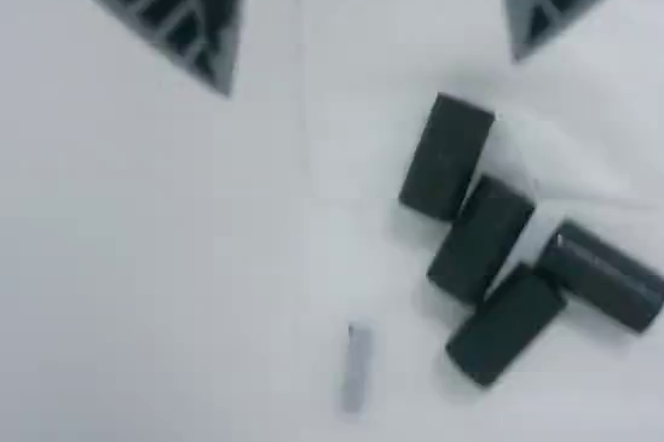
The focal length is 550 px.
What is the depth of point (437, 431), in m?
0.303
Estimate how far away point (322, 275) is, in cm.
31.8
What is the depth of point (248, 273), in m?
0.322
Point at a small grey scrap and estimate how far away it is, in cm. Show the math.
Pixel: (358, 365)
Opposite edges: (351, 413), (361, 326)
Size in the image = sqrt((361 - 351)^2 + (413 - 326)^2) = 88 px
Real size: about 4.8 cm
Depth = focal length * real size / size in the image = 550 * 4.8 / 88 = 30.0 cm
